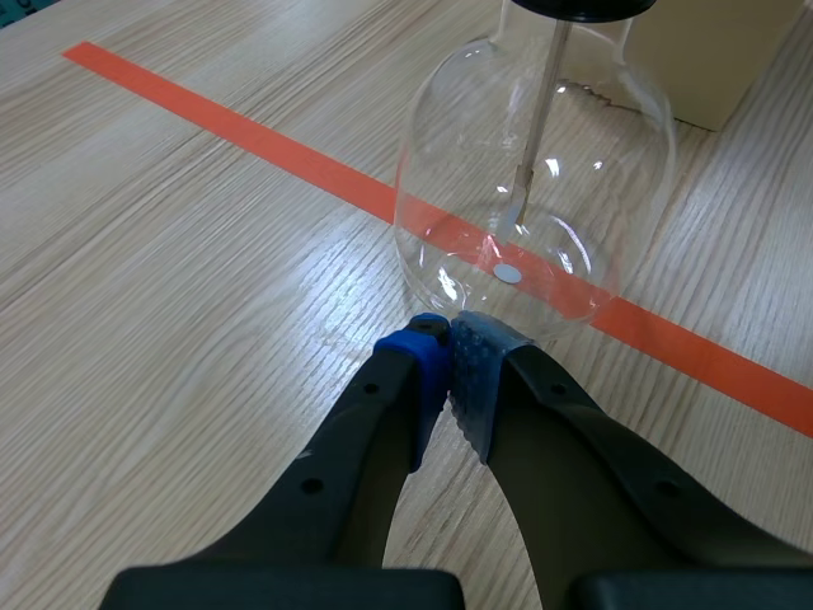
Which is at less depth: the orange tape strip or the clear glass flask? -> the orange tape strip
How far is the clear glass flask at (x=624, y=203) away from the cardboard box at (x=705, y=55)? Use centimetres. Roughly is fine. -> 9 cm
